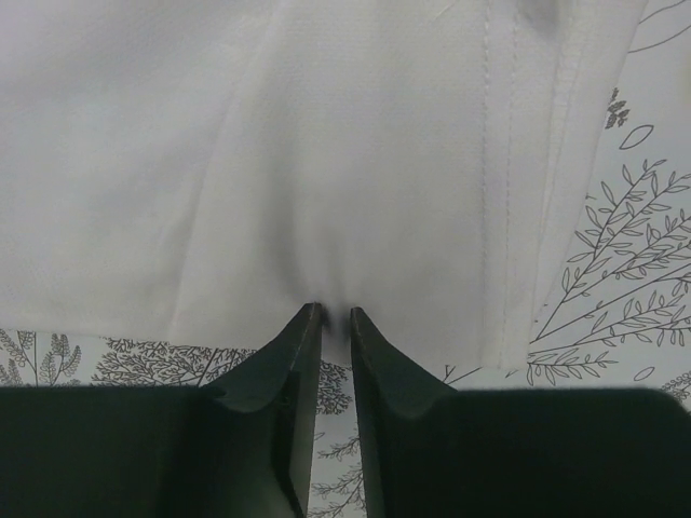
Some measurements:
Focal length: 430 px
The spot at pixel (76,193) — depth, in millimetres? 138 millimeters
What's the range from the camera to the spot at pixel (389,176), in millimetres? 129 millimeters
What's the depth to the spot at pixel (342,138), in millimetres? 125 millimeters
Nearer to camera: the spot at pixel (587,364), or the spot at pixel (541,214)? The spot at pixel (541,214)
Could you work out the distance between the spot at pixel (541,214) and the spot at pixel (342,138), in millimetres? 66 millimeters
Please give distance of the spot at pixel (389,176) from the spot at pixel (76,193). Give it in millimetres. 102 millimeters
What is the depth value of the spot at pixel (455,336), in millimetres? 153 millimeters
